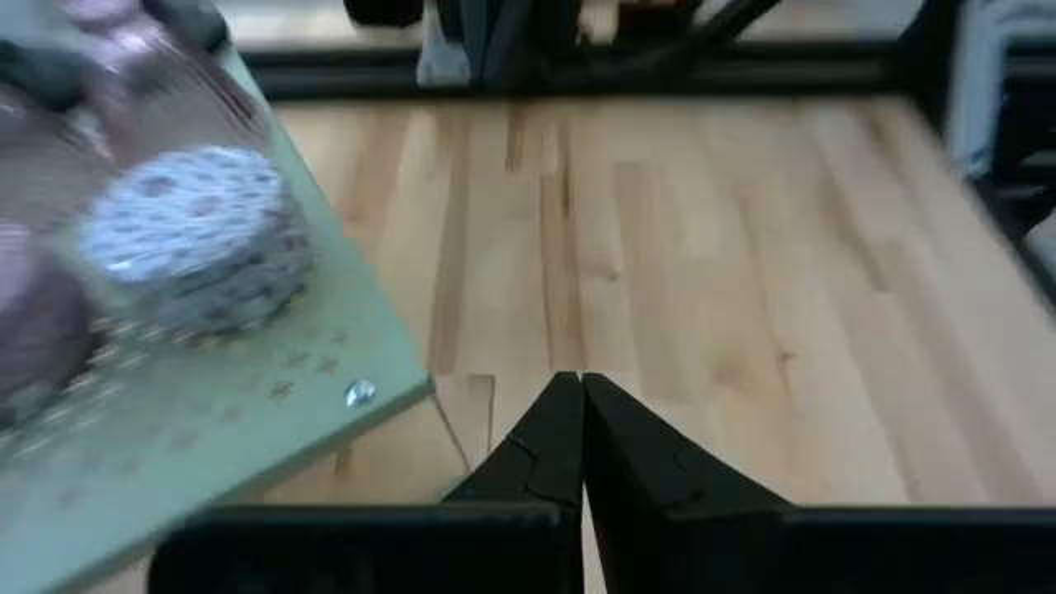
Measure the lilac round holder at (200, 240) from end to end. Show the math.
Real span ≈ 6.7 cm
Edges: (154, 159), (239, 330)
Span in the image = √((239 - 154)² + (330 - 159)²) = 191 px
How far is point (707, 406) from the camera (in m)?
0.316
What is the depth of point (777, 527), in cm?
3.7
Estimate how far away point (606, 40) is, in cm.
50.1
